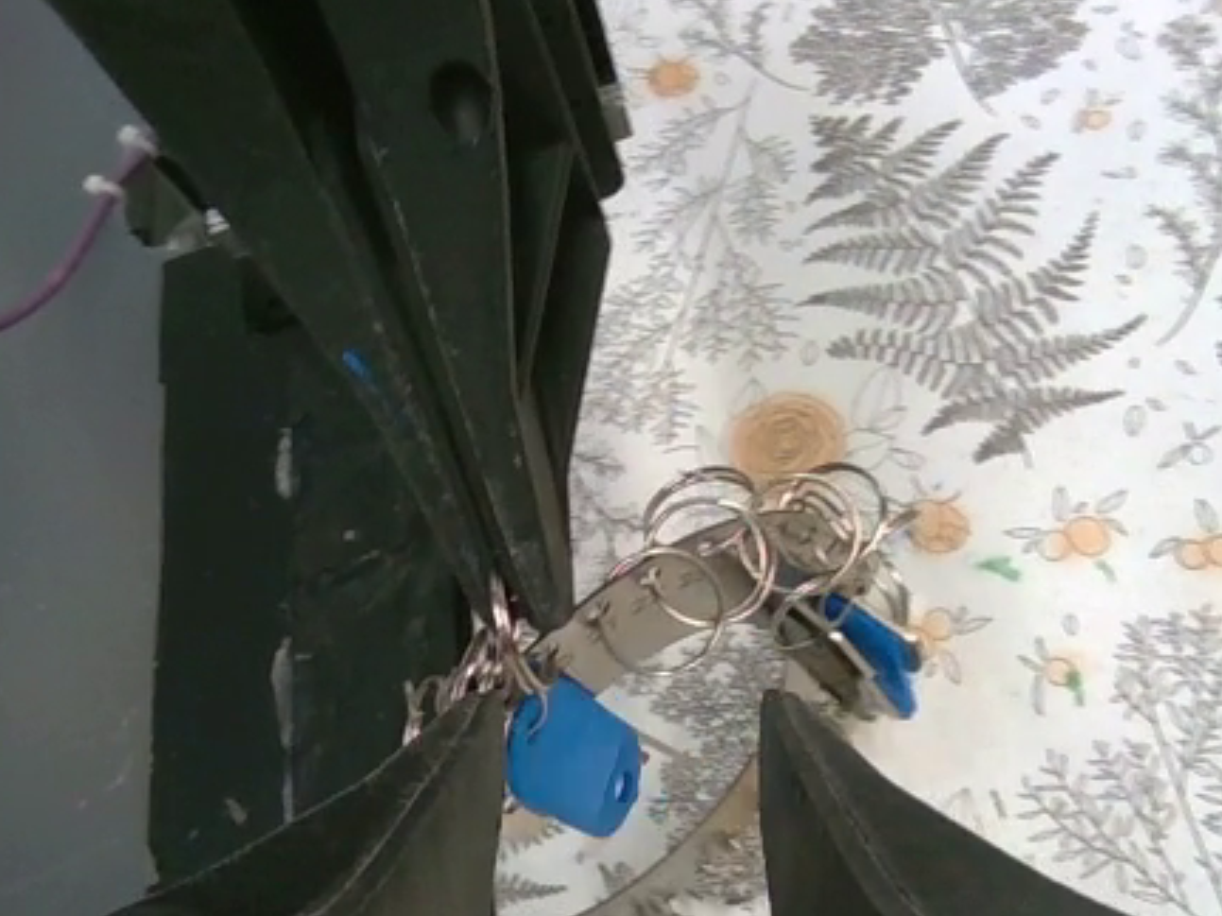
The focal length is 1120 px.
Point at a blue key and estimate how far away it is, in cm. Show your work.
Position in the image: (571, 750)
Edge pixels: (545, 816), (601, 704)
Size in pixels = √((601 − 545)² + (816 − 704)²) = 125 px
True size ≈ 2.1 cm
Depth = focal length × true size ÷ size in pixels = 1120 × 2.1 ÷ 125 = 18.8 cm
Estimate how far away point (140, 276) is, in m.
0.487
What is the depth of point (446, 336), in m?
0.157
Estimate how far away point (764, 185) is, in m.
0.410
